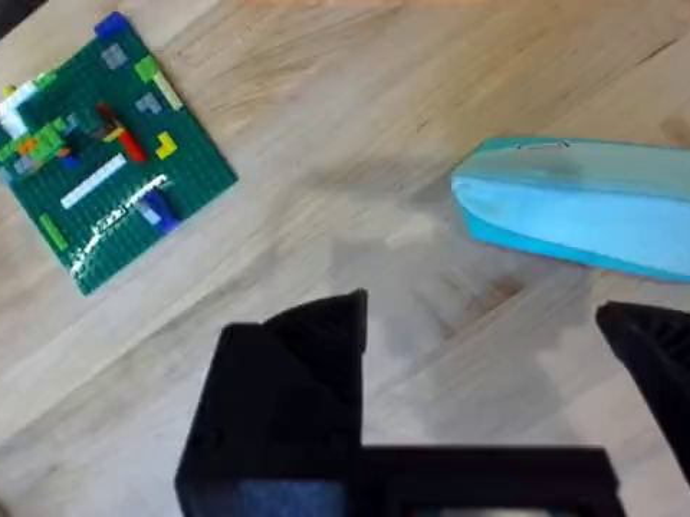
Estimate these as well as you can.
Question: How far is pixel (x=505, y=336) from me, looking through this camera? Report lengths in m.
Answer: Maybe 0.395 metres.

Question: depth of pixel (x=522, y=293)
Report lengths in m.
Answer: Approximately 0.391 metres.

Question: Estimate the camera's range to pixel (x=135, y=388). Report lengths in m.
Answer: Looks like 0.443 metres.

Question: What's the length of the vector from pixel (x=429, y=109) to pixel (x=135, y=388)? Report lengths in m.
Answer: It's about 0.327 metres.

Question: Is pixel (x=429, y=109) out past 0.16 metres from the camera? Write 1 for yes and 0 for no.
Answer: 1

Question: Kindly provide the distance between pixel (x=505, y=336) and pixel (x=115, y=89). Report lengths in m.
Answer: The distance is about 0.360 metres.

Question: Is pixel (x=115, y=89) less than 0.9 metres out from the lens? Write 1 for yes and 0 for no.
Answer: 1

